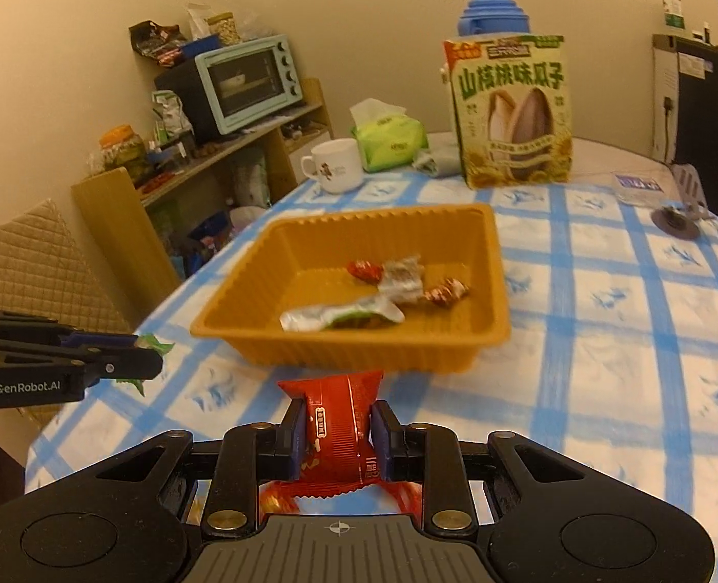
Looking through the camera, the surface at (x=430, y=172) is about 664mm away.
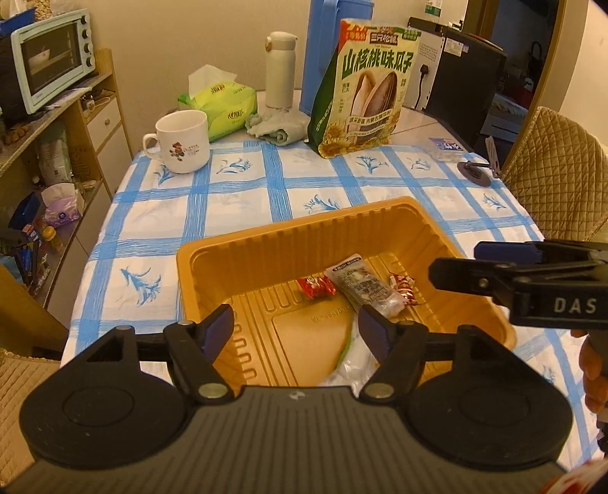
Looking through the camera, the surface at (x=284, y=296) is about 298mm away.
